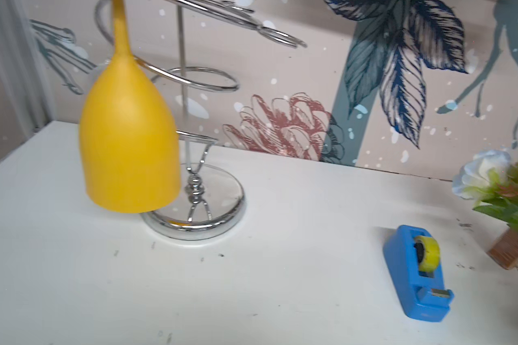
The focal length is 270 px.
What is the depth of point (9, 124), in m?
0.471
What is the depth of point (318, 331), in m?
0.309
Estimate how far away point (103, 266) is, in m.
0.310
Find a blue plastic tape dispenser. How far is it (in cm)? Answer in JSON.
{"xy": [412, 252], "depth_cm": 37.1}
